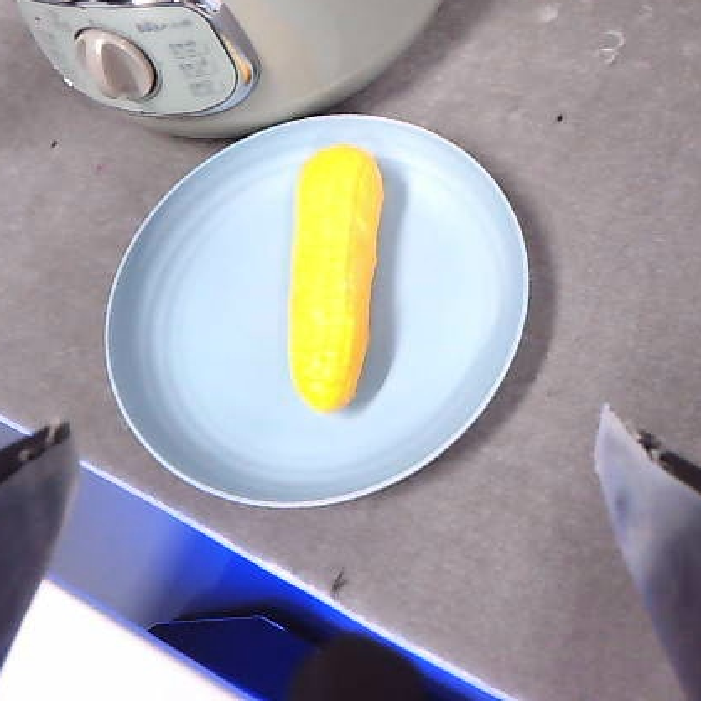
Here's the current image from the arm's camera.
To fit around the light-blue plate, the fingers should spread 8.0 inches.
